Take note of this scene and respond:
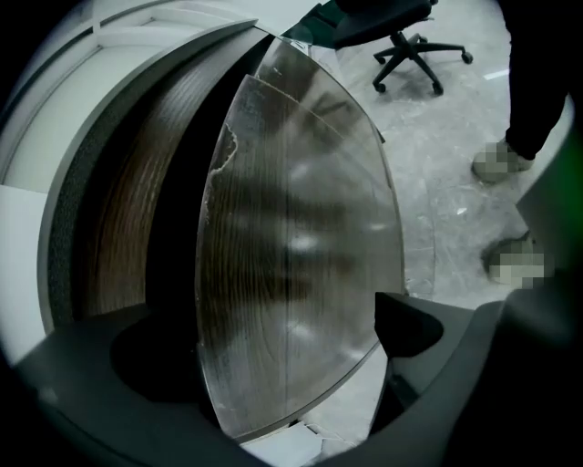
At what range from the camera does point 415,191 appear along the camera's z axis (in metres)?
0.47

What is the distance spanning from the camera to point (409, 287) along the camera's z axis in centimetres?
43.8

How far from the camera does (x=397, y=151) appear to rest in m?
0.53

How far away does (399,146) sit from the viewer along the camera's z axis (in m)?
0.52
